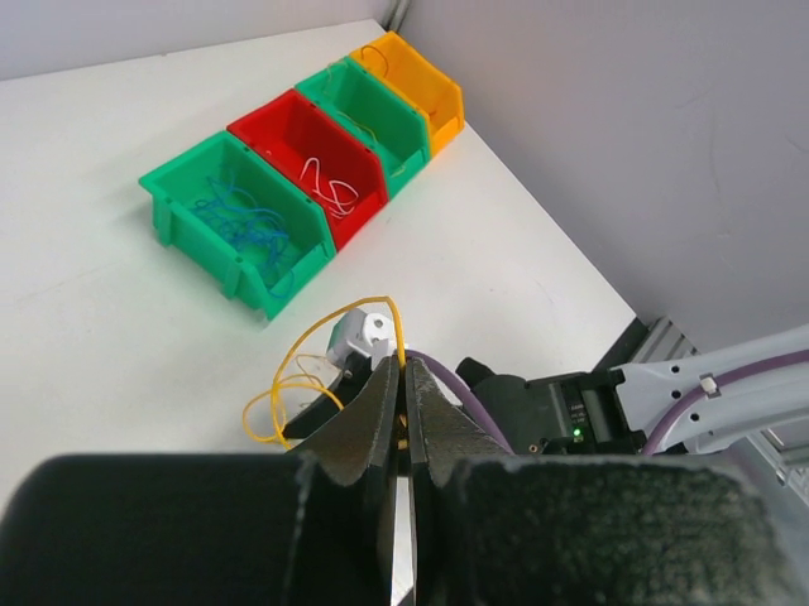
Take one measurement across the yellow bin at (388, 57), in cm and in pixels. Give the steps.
Real size ≈ 18.6 cm
Opposite edges: (378, 38), (457, 134)
Apparent size = √((457 − 378)² + (134 − 38)²) = 124 px
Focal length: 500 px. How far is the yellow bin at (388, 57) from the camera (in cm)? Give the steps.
Depth = focal length × real size / apparent size = 500 × 18.6 / 124 = 75.0 cm
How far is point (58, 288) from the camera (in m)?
0.471
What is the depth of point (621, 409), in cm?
34.8
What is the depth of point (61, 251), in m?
0.487
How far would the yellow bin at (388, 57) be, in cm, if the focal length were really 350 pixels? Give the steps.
Depth = focal length × real size / apparent size = 350 × 18.6 / 124 = 52.5 cm
